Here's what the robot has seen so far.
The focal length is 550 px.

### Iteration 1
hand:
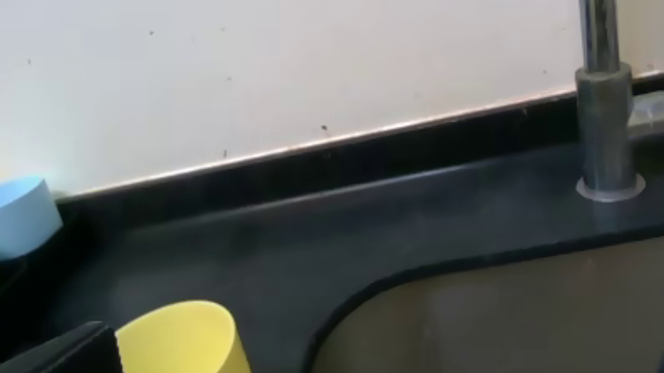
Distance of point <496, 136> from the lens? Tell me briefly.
The photo places point <496, 136> at a depth of 18.4 inches.
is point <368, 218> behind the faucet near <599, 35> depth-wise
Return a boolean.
True
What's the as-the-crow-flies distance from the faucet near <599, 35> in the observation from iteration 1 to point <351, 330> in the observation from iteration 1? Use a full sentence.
As the crow flies, the faucet near <599, 35> in the observation from iteration 1 to point <351, 330> in the observation from iteration 1 is 10.1 inches.

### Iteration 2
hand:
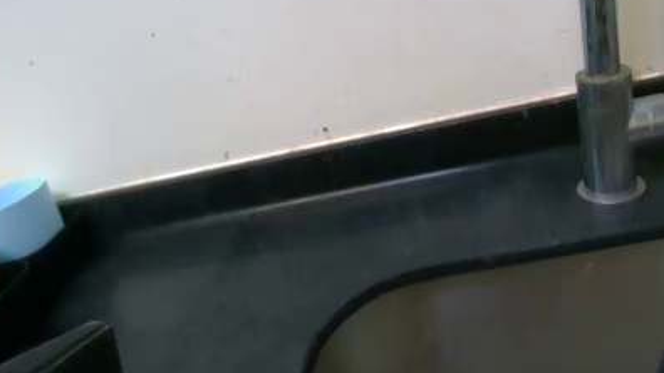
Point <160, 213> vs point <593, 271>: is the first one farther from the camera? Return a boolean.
True
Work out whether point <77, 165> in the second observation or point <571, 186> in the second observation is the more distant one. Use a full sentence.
From the camera's viewpoint, the farther of point <77, 165> in the second observation and point <571, 186> in the second observation is point <77, 165> in the second observation.
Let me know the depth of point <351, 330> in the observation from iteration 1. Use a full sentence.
The distance from the camera to point <351, 330> in the observation from iteration 1 is 14.4 inches.
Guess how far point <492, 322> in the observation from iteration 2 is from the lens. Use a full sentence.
Point <492, 322> in the observation from iteration 2 is at a depth of 15.2 inches.
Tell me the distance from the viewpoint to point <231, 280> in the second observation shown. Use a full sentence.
Point <231, 280> in the second observation shown sits 17.3 inches from the camera.
